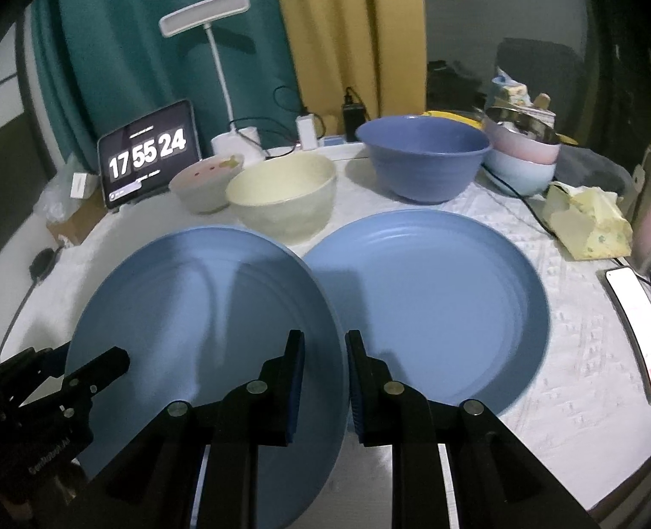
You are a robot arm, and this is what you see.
Input: What distance is there between the point at x=127, y=214 and the point at x=150, y=219?
[A] 10 cm
[B] 5 cm
Output: [A] 10 cm
Input: checking depth order, the point at x=371, y=308 or the point at x=453, y=130 nearer the camera?
[A] the point at x=371, y=308
[B] the point at x=453, y=130
Output: [A] the point at x=371, y=308
Input: Please report the distance between the lens and the point at x=419, y=173.
[A] 7 cm
[B] 44 cm
[C] 13 cm
[D] 24 cm
Output: [D] 24 cm
Input: What's the depth of the point at x=150, y=219 in this frame?
[A] 59 cm
[B] 37 cm
Output: [B] 37 cm
Input: What's the distance from my viewpoint to the point at x=127, y=214?
[A] 140 cm
[B] 260 cm
[C] 75 cm
[D] 41 cm
Output: [D] 41 cm
Input: Of the two, the point at x=137, y=367 and the point at x=405, y=434, which one is farther back?
[A] the point at x=137, y=367
[B] the point at x=405, y=434
Output: [A] the point at x=137, y=367
Input: Using depth, how far is the point at x=419, y=173 from the point at x=405, y=434?
[A] 47 cm
[B] 12 cm
[C] 24 cm
Output: [C] 24 cm
